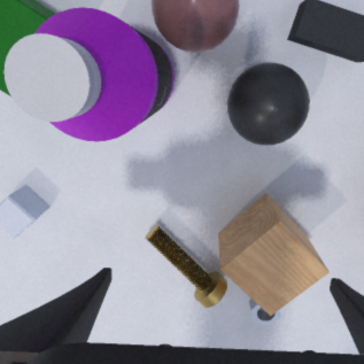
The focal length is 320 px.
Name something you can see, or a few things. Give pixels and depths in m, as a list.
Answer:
- bottle (76,80): 0.115 m
- block (269,255): 0.224 m
- ball (267,104): 0.191 m
- bolt (186,265): 0.272 m
- nut (262,316): 0.300 m

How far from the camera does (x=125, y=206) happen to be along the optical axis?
0.282m

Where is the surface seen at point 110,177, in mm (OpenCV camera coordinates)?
(-60, -4, 275)

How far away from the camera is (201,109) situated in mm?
250

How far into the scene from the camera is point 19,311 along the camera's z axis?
1.076 feet

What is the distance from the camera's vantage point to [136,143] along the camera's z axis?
263 millimetres

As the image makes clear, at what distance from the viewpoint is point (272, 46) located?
9.09 inches

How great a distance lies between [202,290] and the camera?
10.99 inches

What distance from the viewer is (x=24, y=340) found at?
0.299 feet

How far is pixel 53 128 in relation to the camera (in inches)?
10.45

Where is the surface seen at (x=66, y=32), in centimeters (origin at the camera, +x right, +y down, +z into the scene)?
(-4.7, -6.1, 13.1)
